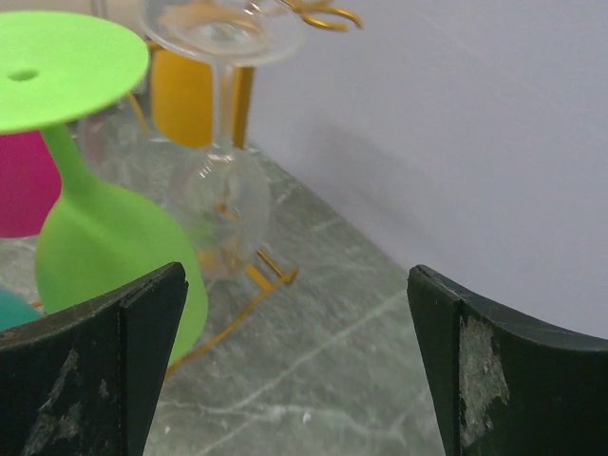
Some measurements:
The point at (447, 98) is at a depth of 386 mm.
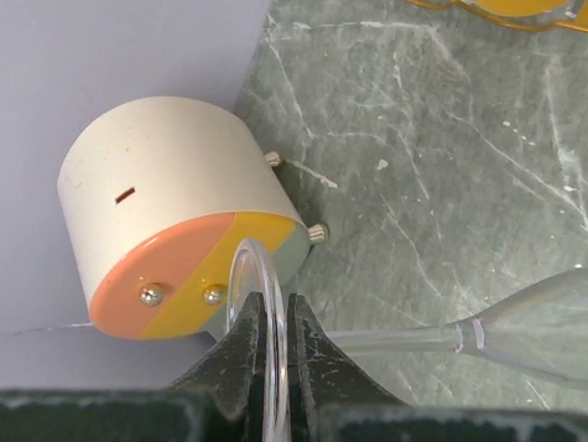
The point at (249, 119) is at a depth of 697 mm.
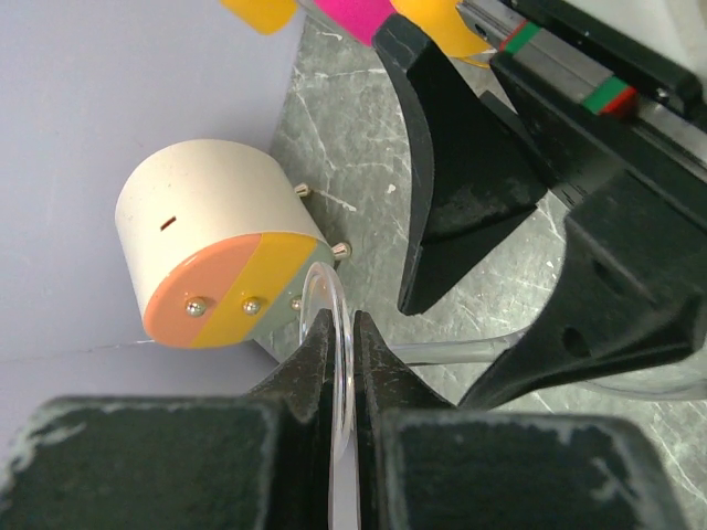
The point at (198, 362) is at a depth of 698 mm.
